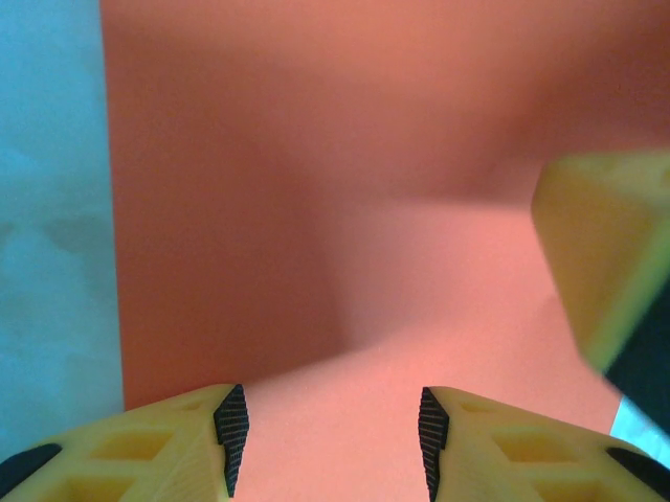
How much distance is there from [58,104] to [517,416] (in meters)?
0.095

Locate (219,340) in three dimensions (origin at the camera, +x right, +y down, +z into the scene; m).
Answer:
(-0.023, 0.018, 0.087)

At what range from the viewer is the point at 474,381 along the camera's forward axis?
134mm

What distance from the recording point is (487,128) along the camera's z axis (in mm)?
107

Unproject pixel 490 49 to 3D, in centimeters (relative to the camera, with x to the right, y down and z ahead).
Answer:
(4.0, -5.1, 10.1)

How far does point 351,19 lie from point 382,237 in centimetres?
4.8

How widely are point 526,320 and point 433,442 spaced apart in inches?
2.82

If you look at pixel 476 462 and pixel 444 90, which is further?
pixel 444 90

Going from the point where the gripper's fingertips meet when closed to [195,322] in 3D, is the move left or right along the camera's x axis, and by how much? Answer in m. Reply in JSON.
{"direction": "left", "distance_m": 0.028}

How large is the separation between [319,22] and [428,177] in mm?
43

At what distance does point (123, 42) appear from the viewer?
6.7 cm

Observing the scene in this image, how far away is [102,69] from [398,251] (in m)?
0.073

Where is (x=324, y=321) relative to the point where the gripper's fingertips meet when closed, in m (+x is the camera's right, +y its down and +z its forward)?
(-0.002, -0.018, 0.005)

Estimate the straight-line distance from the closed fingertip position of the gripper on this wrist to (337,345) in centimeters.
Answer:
1.5

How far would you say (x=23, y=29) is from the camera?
6.2 cm

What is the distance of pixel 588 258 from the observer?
7.2 cm

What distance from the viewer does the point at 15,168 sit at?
0.213 feet

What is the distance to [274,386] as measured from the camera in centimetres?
9.7

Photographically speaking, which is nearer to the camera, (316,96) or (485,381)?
(316,96)

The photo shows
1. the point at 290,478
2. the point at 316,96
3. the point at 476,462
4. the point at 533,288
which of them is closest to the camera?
the point at 476,462

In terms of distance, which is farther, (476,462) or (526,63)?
(526,63)

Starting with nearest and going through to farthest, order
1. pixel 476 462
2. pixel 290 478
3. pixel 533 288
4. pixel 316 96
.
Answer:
pixel 476 462 → pixel 316 96 → pixel 290 478 → pixel 533 288

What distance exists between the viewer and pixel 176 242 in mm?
78

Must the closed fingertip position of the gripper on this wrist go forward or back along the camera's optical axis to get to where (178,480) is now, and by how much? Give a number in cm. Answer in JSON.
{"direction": "back", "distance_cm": 3.5}

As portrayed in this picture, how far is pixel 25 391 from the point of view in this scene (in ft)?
0.240

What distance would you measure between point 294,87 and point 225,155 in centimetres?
1.9

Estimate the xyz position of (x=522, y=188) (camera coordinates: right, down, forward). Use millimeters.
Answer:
(57, -19, 119)
